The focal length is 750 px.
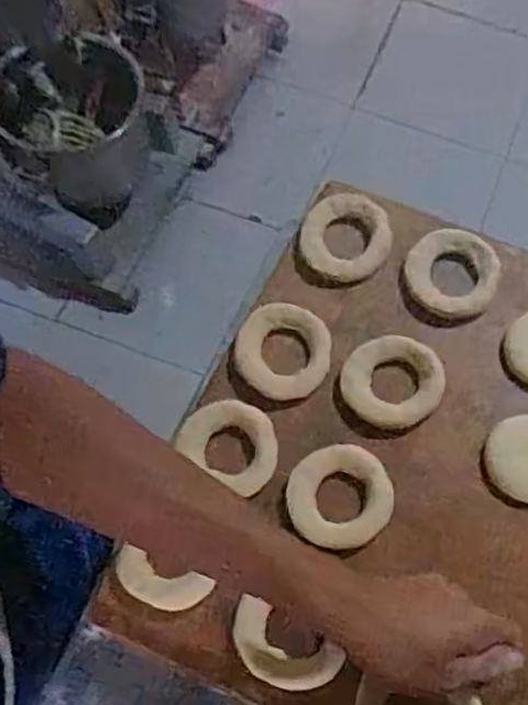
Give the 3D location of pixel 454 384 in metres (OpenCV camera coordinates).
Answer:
(0.150, 0.025, 0.578)

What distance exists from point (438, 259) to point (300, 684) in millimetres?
360

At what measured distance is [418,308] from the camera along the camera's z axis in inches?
24.10

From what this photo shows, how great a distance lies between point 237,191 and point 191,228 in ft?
0.672

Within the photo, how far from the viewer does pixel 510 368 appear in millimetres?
584

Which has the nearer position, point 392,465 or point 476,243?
point 392,465

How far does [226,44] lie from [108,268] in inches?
29.60

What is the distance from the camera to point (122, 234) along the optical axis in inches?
73.25

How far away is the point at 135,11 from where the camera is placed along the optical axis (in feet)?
5.846

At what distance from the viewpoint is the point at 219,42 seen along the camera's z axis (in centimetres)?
206.7

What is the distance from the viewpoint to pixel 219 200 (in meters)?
1.953

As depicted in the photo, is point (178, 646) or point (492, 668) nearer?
point (492, 668)

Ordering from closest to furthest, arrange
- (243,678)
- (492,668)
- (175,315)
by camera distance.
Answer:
(492,668) < (243,678) < (175,315)

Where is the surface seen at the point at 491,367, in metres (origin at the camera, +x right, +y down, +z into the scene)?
(0.180, 0.012, 0.584)

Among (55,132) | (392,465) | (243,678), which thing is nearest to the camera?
(243,678)

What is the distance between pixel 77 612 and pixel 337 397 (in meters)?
0.248

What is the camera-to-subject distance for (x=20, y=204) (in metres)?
1.616

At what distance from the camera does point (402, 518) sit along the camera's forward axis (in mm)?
547

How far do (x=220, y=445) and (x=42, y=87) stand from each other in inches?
49.31

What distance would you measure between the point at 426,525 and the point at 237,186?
1.615 m

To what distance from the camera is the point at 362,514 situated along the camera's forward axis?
53.5cm

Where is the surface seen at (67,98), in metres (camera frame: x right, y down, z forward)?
(-0.406, -0.526, 1.649)

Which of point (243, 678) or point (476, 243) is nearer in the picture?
point (243, 678)
